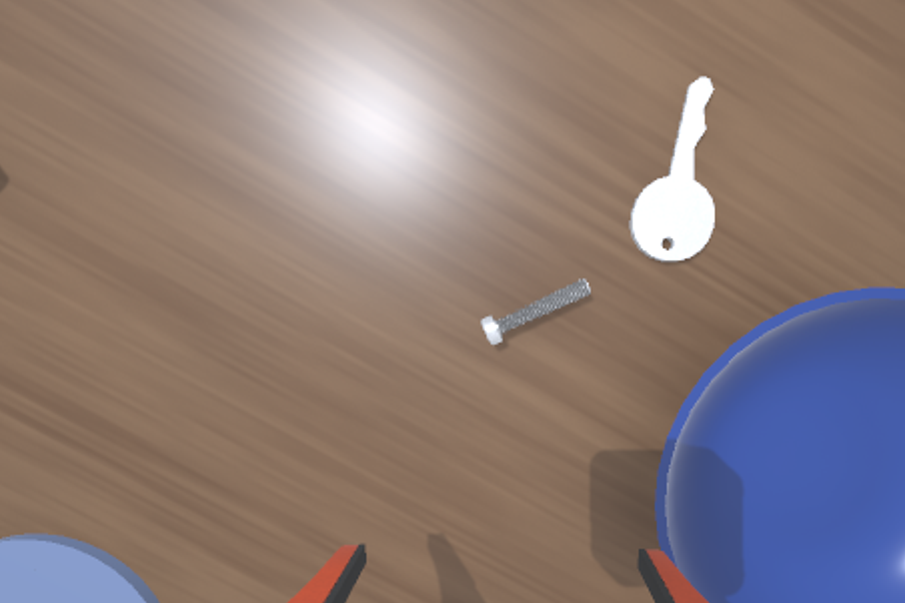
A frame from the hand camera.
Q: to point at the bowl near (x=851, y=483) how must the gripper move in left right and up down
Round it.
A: 12 centimetres right, 0 centimetres up
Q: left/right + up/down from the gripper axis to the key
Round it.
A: 6 centimetres right, 10 centimetres up
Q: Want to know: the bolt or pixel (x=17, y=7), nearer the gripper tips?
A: the bolt
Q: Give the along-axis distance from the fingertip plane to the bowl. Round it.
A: 4 centimetres
